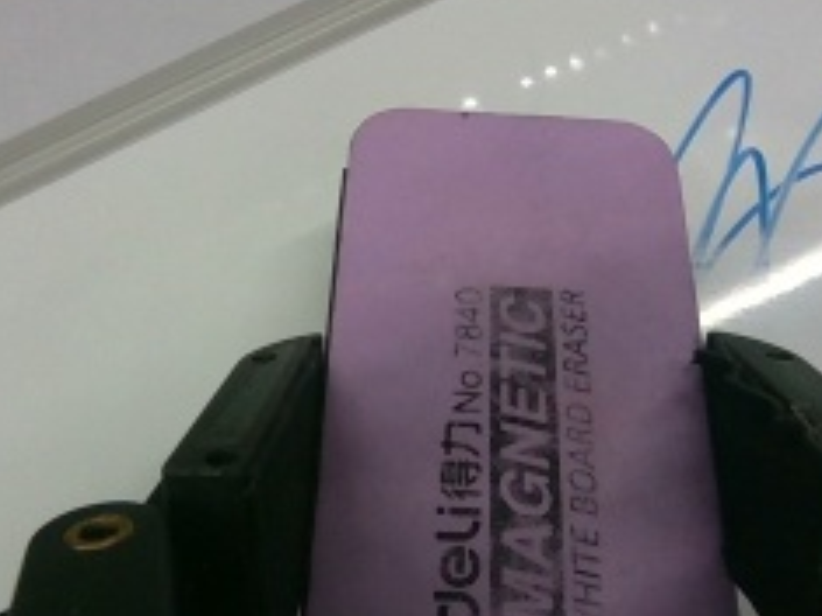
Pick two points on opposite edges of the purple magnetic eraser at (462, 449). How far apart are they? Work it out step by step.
Real size ~ 4.3 cm
Edge pixels: (327, 449), (708, 449)
Apparent size = 708 - 327 = 381 px
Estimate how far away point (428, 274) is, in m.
0.094
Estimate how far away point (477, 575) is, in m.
0.080
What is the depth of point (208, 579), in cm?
7.0
